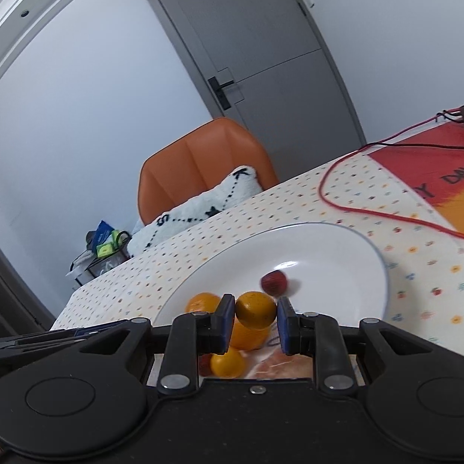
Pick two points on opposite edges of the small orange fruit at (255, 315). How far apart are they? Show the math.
Physical size ~ 1.8 cm
Opposite edges: (255, 291), (255, 329)
Size in pixels = 329 - 291 = 38 px
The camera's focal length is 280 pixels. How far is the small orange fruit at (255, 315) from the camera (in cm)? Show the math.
Depth = focal length * physical size / size in pixels = 280 * 1.8 / 38 = 13.3 cm
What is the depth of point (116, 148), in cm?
175.1
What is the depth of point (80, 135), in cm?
167.7
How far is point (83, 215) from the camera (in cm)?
196.9
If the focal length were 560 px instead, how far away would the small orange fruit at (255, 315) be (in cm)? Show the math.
Depth = focal length * physical size / size in pixels = 560 * 1.8 / 38 = 26.5 cm
